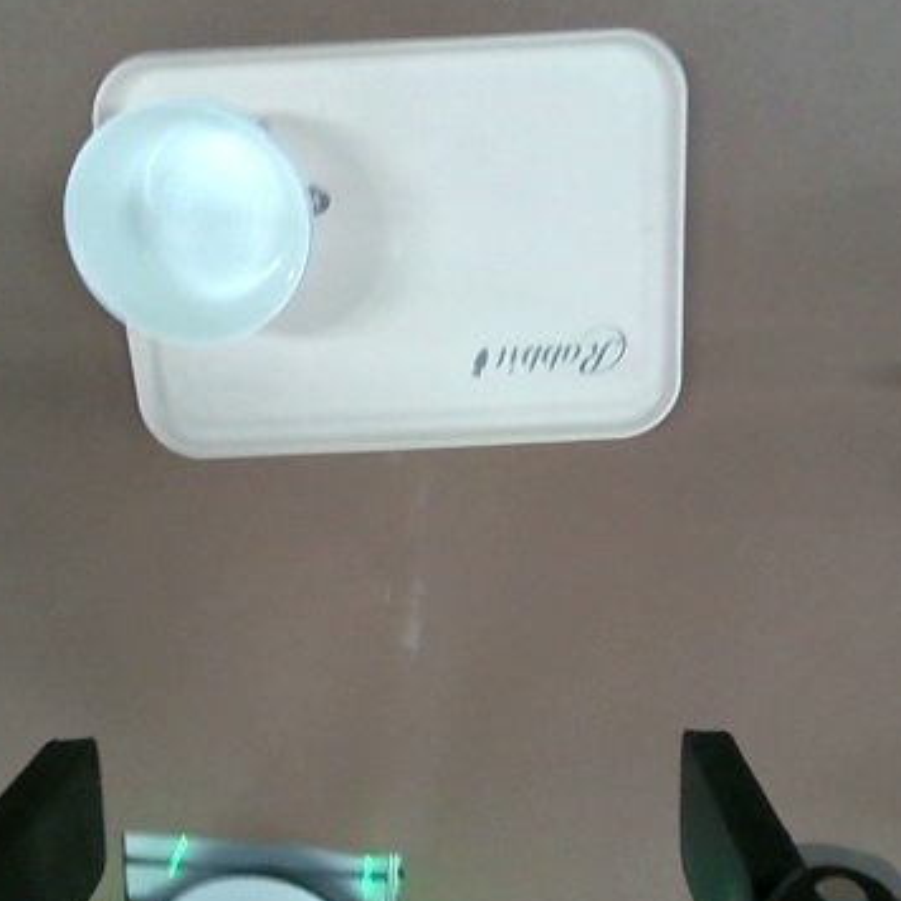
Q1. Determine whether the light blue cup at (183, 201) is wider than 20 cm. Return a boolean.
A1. false

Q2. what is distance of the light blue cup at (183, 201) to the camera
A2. 51.4 cm

